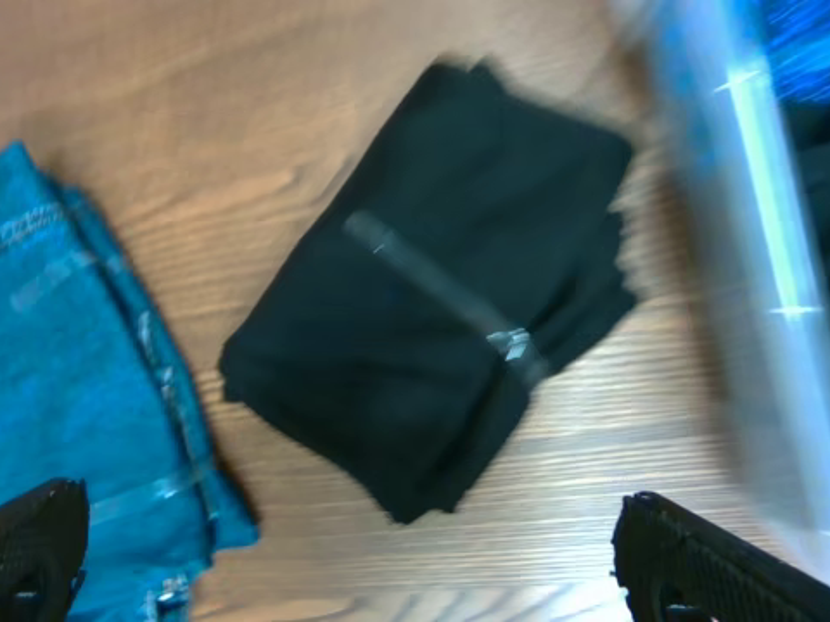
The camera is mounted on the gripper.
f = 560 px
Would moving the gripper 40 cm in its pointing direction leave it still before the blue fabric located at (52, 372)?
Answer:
nope
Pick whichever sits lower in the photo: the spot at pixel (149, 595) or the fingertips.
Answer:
the spot at pixel (149, 595)
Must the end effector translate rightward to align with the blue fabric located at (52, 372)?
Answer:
nope
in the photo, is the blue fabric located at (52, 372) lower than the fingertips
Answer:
nope
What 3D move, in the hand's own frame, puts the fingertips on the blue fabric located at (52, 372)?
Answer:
19.3 cm to the left / 11.9 cm down / 23.2 cm forward
